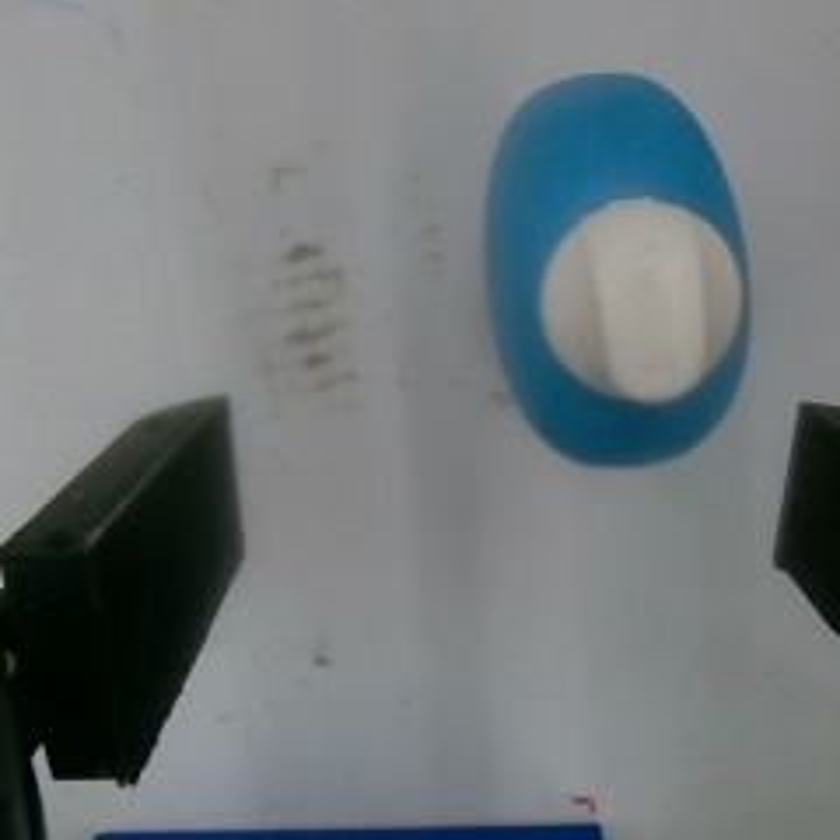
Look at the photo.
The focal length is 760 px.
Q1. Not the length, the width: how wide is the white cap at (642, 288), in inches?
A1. 1.2

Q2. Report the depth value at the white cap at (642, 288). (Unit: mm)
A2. 118

